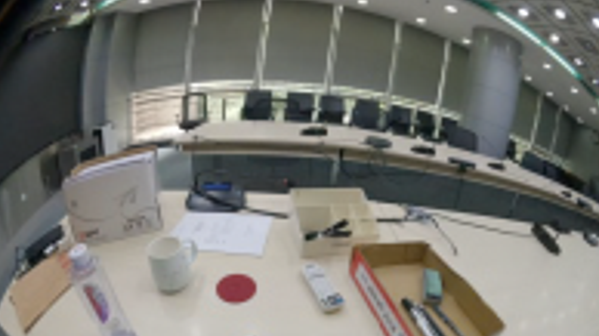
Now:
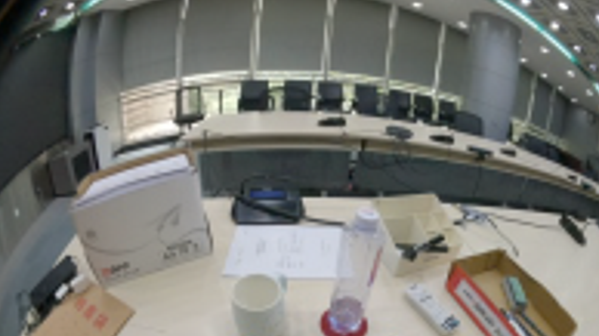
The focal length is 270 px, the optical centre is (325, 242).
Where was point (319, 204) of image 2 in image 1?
[261, 198]
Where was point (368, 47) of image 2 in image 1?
[372, 62]
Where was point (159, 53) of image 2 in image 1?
[169, 59]
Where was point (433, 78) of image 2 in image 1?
[436, 95]
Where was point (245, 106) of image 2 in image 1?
[247, 115]
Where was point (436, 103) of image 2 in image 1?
[438, 120]
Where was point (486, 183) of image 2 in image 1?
[474, 198]
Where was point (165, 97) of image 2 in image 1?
[173, 101]
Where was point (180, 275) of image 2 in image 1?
[133, 243]
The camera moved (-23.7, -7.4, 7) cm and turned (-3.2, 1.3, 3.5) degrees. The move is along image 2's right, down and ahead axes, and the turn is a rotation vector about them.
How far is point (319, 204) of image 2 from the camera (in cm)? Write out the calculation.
In image 1: (261, 198)
Lens distortion: small
With the camera's turn undone = (261, 198) rotated by (3.2, -1.3, -3.5) degrees = (251, 186)
Disparity in x = 251 - 319 = -68 px
Pixels from centre = 251 - 325 = -74 px
Depth = (focal length * move right - pixels from centre * move ahead) / disparity = (270 * (-23.7) - (-74) * 7) / (-68) = (-6399 - (-518)) / (-68) = -5881 / (-68) = 86.5 cm
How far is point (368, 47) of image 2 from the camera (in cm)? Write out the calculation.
In image 1: (372, 62)
Lens distortion: too large to triangulate
Depth by eye: about 425.2 cm
